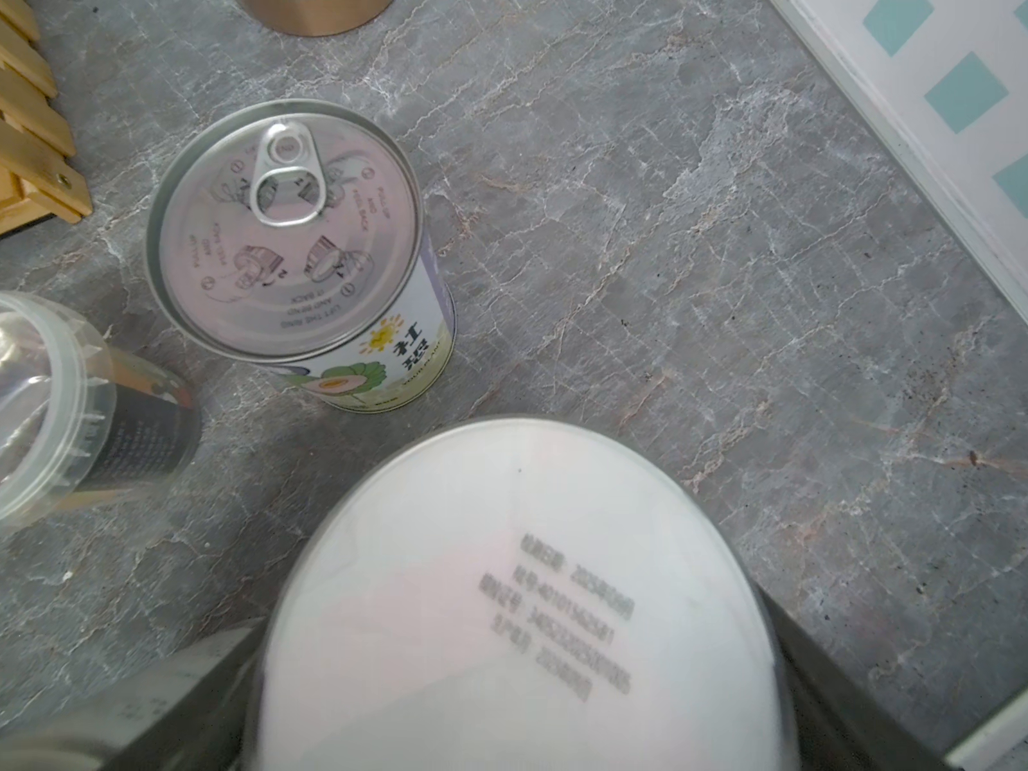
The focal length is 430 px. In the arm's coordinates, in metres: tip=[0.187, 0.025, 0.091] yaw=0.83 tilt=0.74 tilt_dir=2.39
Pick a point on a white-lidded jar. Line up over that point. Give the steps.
White-lidded jar: at (498, 575)
Where the gripper would land: (519, 619)
Offset right in the picture ≈ -0.004 m
Offset up in the picture ≈ 0.013 m
Picture right, in the arm's axes = (cos(yaw), sin(yaw)) = (cos(0.83), sin(0.83)) = (0.675, 0.738)
Picture up, in the arm's axes = (-sin(yaw), cos(yaw)) = (-0.738, 0.675)
Move = offset right * picture right + offset up * picture up = -0.004 * (0.675, 0.738) + 0.013 * (-0.738, 0.675) = (-0.012, 0.006) m
New position = tip + move = (0.187, 0.025) + (-0.012, 0.006) = (0.175, 0.031) m
Distance to move = sqrt((-0.012)^2 + 0.006^2) = 0.013 m
Lined up to begin with (within 0.02 m)? 0.013 < 0.02, so yes
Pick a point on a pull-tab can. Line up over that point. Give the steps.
Pull-tab can: at (283, 235)
Where the gripper would land: (519, 619)
Offset right in the picture ≈ -0.068 m
Offset up in the picture ≈ 0.091 m
Picture right, in the arm's axes = (cos(yaw), sin(yaw)) = (cos(0.83), sin(0.83)) = (0.675, 0.738)
Picture up, in the arm's axes = (-sin(yaw), cos(yaw)) = (-0.738, 0.675)
Move = offset right * picture right + offset up * picture up = -0.068 * (0.675, 0.738) + 0.091 * (-0.738, 0.675) = (-0.113, 0.011) m
New position = tip + move = (0.187, 0.025) + (-0.113, 0.011) = (0.074, 0.036) m
Distance to move = sqrt((-0.113)^2 + 0.011^2) = 0.114 m
Lined up to begin with (within 0.02 m)? 0.114 >= 0.02, so no
